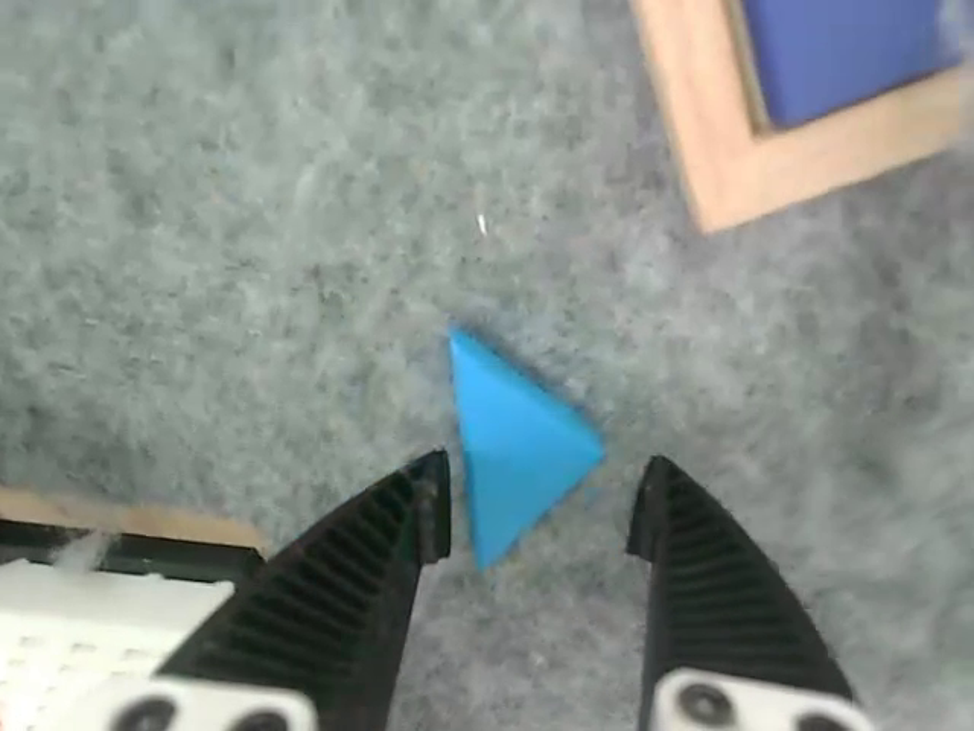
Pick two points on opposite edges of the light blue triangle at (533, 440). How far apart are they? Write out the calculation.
True span ≈ 2.3 cm
Edge pixels: (463, 449), (596, 433)
Span in pixels = √((596 − 463)² + (449 − 433)²) = 134 px
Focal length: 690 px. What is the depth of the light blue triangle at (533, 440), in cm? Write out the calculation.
Depth = focal length × true span ÷ span in pixels = 690 × 2.3 ÷ 134 = 11.8 cm
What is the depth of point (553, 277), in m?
0.111
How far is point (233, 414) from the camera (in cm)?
12.7
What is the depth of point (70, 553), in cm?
13.7
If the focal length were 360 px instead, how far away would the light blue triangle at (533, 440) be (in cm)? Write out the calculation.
Depth = focal length × true span ÷ span in pixels = 360 × 2.3 ÷ 134 = 6.2 cm
